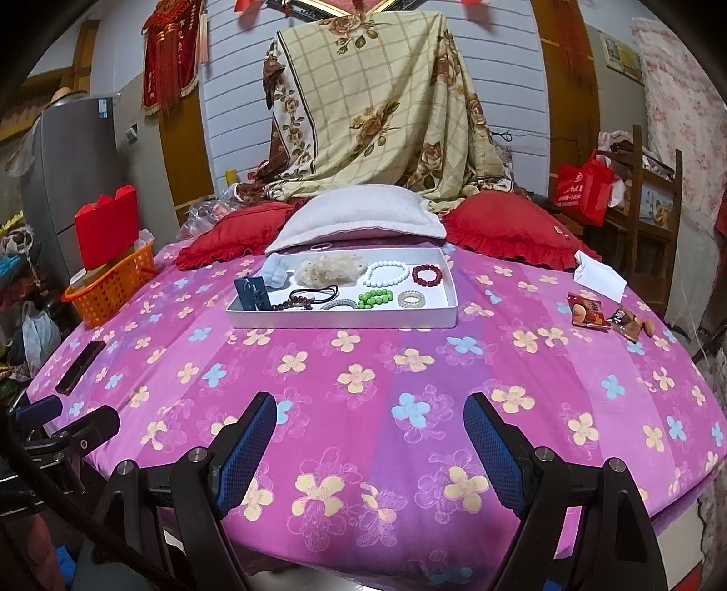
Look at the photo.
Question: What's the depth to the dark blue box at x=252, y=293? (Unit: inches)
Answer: About 15.6 in

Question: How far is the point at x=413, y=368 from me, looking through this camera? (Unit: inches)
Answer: About 12.0 in

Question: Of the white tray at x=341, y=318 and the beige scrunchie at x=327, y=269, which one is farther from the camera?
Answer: The beige scrunchie

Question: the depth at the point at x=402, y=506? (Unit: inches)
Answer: About 7.1 in

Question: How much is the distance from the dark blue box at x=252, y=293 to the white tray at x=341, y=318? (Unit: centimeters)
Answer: About 14.7 cm

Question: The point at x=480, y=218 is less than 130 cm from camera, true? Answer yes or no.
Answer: Yes

